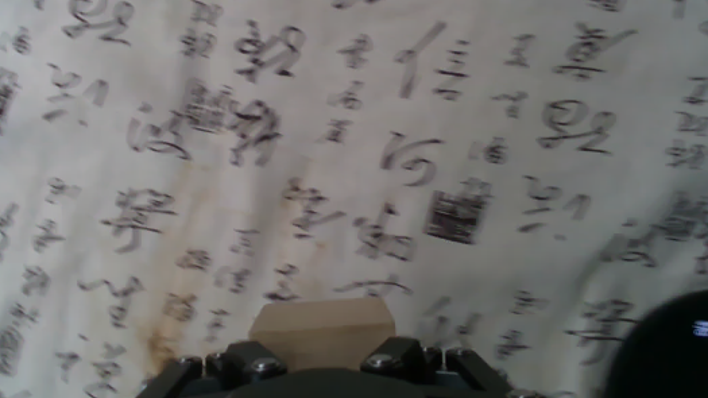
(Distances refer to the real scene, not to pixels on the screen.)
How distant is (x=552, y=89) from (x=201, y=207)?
0.230m

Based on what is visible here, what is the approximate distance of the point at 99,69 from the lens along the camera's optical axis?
1.232 feet

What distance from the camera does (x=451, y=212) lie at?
0.384 metres

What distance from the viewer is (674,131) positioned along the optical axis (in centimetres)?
37.4

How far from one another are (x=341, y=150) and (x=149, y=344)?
0.175 metres

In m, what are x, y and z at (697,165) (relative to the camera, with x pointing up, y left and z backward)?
(0.021, -0.207, -0.376)

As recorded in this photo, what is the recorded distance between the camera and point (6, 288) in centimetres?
38.5

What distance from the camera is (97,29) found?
1.230 feet

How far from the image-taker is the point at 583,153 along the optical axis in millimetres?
379

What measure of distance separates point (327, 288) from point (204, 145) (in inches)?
4.69

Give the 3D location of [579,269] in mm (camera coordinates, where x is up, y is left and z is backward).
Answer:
(-43, -139, -384)

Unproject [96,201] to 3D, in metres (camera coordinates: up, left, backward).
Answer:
(-0.002, 0.164, -0.383)

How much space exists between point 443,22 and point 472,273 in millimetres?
156

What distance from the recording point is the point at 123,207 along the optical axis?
384 millimetres

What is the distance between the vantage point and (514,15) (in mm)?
369

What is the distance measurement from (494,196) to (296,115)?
13.4cm

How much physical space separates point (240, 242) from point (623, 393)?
25.0 centimetres

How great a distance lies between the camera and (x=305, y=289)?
1.268 ft
